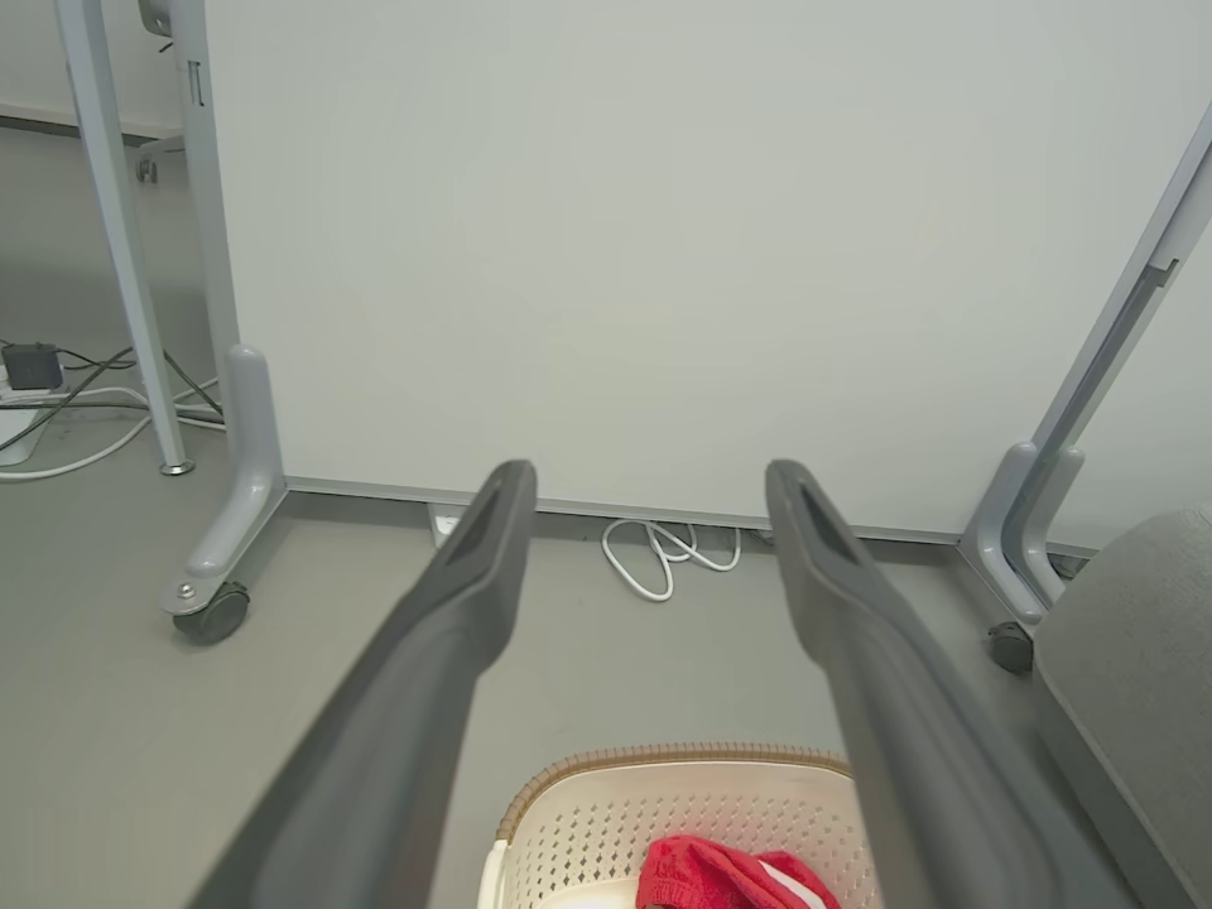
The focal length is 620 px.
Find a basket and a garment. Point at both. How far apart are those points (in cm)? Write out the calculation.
Basket: pixel (758, 797), depth ≈ 47.2 cm
Garment: pixel (702, 875), depth ≈ 44.7 cm
Gap across the image ≈ 6.2 cm
Depth gap = 47.2 − 44.7 = 2.5 cm
Total distance = √(gap across the image² + depth gap²) = √(6.2² + 2.5²) = 6.7 cm
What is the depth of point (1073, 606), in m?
0.612
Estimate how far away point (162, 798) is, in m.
0.478
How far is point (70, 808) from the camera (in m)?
0.456
